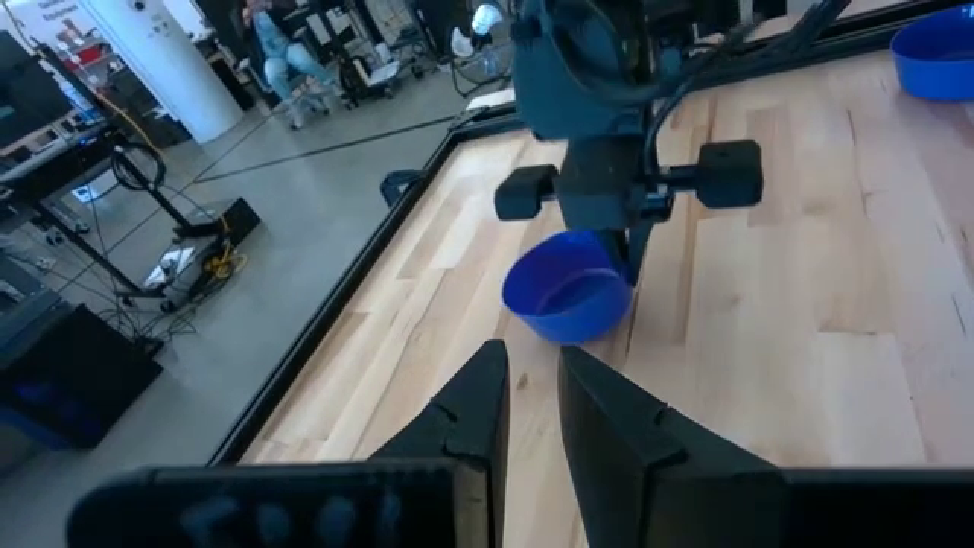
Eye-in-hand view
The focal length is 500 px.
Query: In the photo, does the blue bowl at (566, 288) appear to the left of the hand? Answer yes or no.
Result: no
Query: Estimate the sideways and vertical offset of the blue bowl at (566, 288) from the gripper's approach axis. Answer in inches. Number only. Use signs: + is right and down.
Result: (2.4, 4.4)
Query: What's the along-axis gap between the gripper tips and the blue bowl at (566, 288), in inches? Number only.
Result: 13.4
